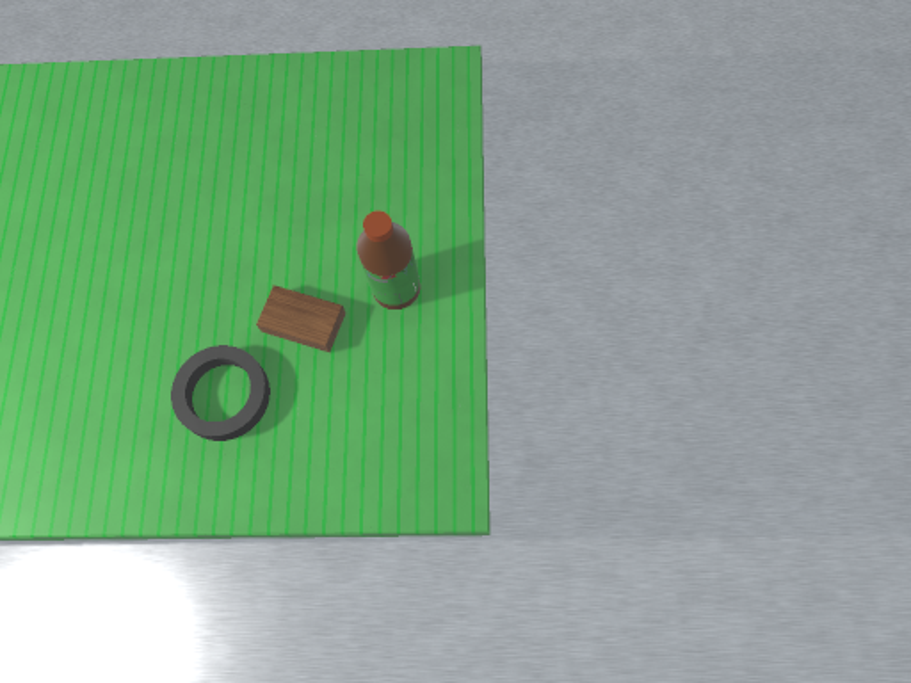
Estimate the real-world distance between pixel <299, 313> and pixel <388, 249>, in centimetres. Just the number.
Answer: 16
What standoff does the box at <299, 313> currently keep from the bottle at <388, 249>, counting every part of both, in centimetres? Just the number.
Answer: 4
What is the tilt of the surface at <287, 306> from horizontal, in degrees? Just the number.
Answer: 0
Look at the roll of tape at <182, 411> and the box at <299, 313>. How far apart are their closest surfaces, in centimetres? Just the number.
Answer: 3
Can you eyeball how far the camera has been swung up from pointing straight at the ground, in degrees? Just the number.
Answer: 20
